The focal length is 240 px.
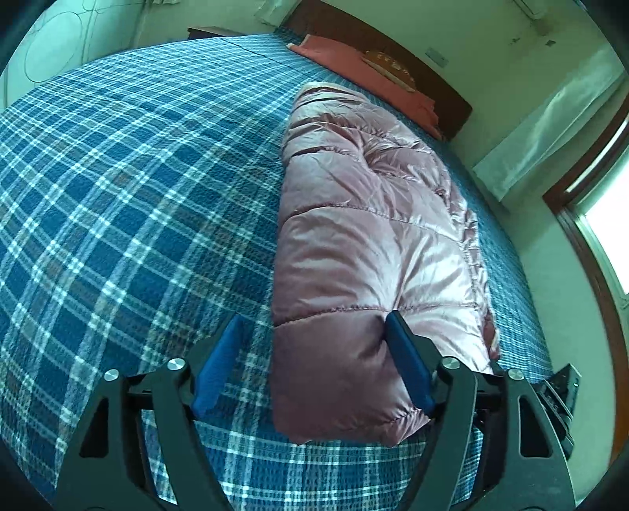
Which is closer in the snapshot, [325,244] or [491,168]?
[325,244]

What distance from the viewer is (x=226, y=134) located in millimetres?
246

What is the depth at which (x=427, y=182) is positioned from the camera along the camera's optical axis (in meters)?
0.21

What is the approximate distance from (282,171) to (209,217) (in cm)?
11.4

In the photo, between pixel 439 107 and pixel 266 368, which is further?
pixel 439 107

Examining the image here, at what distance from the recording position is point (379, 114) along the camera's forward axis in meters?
0.23

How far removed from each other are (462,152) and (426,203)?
5.490ft

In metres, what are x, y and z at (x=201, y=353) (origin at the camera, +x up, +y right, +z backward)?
(-0.034, -0.040, -0.076)

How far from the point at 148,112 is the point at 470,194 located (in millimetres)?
1104

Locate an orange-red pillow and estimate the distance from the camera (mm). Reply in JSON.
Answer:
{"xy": [354, 63], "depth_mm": 1032}

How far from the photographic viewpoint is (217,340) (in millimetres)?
84

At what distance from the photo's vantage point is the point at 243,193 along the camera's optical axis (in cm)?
20.9

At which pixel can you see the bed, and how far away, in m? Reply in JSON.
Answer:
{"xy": [130, 204], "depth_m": 0.142}

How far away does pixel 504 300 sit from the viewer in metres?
0.47

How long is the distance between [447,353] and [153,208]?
0.729 feet

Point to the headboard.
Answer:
[393, 51]

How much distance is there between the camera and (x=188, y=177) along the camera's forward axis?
185mm

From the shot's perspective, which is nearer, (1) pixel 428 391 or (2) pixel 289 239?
(1) pixel 428 391

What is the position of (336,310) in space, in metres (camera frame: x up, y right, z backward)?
(-0.023, 0.010, -0.105)

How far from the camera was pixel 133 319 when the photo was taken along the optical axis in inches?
4.33
